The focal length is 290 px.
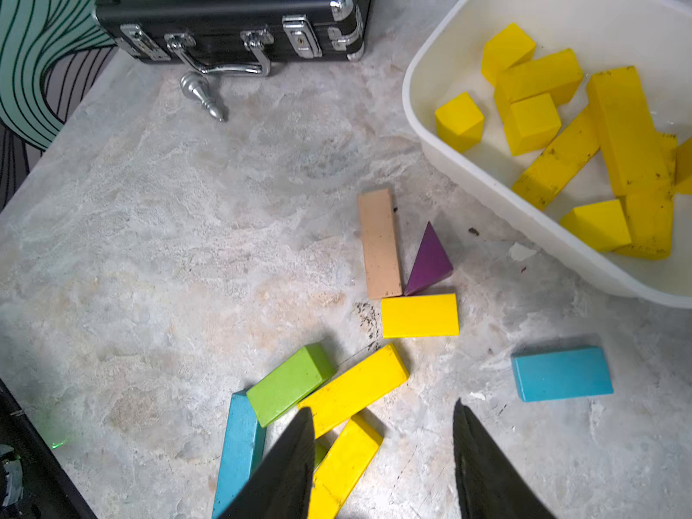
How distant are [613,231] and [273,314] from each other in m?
0.279

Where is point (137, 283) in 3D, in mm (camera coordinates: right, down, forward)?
(-221, 23, 338)

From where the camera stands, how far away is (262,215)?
1.009ft

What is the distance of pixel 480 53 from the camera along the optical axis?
9.90 inches

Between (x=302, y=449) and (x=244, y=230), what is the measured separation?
25.6 centimetres

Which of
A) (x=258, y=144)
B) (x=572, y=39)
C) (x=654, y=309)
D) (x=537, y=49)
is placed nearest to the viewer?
(x=654, y=309)

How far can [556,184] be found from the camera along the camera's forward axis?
0.692 feet

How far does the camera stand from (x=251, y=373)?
0.279 m

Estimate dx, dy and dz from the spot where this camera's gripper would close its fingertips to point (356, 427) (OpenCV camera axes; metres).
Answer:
(-0.002, 0.071, 0.132)

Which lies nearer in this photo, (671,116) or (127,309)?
(671,116)

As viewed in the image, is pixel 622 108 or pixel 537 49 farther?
pixel 537 49

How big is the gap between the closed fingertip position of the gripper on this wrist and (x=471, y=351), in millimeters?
159

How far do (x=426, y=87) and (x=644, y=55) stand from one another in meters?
0.160

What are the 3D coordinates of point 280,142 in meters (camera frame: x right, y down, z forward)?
(-0.067, -0.116, 0.317)

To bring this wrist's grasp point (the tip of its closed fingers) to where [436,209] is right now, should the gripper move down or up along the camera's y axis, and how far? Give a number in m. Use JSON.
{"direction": "up", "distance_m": 0.091}

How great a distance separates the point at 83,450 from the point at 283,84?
40.2cm

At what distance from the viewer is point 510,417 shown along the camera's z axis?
20.9cm

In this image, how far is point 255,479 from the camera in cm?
6.8

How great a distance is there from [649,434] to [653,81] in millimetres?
243

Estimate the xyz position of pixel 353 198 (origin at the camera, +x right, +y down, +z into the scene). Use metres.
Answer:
(0.009, -0.055, 0.280)

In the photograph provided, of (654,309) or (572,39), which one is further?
(572,39)

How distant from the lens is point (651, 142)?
0.606 ft

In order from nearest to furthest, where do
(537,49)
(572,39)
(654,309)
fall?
(654,309)
(572,39)
(537,49)

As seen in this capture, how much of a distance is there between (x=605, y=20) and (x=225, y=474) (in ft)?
1.456

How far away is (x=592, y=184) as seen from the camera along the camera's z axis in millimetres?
216

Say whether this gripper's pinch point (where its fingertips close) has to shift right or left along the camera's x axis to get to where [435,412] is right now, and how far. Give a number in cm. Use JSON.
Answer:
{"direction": "right", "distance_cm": 6.0}

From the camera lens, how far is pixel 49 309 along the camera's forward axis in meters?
0.368
